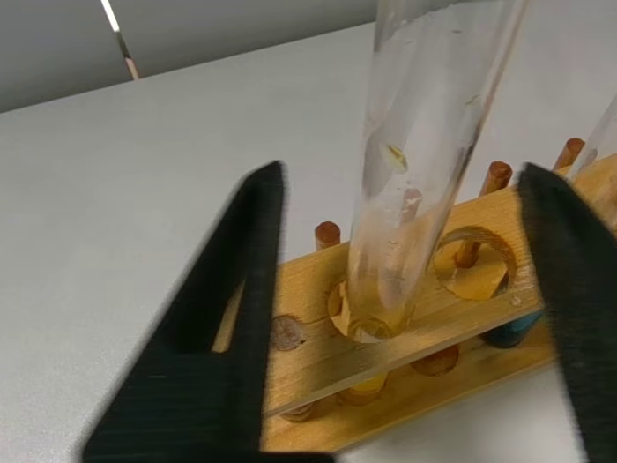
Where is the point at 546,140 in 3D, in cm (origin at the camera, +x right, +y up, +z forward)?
(12.3, 4.7, 28.2)

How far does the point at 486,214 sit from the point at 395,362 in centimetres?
4.9

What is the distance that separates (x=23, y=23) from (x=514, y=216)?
0.848 ft

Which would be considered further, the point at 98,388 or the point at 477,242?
the point at 98,388

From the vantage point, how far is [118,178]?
11.24 inches

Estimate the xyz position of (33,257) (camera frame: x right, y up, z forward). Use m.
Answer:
(-0.122, -0.011, 0.265)

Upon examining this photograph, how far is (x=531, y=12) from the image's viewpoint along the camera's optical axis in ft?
1.10

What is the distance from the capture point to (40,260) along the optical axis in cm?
26.4

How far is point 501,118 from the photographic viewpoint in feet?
0.96

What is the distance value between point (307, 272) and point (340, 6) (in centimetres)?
23.2

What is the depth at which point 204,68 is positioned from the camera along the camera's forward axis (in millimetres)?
324

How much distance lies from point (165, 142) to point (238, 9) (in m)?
0.09

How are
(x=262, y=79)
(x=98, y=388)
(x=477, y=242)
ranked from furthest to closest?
(x=262, y=79) → (x=98, y=388) → (x=477, y=242)

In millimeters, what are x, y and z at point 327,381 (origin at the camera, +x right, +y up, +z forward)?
(5, -35, 137)

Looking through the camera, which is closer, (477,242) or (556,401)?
(477,242)

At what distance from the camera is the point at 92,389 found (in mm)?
232

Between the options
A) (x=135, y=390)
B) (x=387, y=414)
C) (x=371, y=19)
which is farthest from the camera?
(x=371, y=19)

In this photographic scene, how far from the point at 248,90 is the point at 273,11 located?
5.1cm

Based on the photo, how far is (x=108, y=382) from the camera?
233 millimetres

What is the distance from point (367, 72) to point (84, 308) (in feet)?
0.62

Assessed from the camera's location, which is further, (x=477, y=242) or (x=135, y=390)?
(x=477, y=242)

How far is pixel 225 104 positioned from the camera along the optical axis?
0.31 m

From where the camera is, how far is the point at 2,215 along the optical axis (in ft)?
0.91
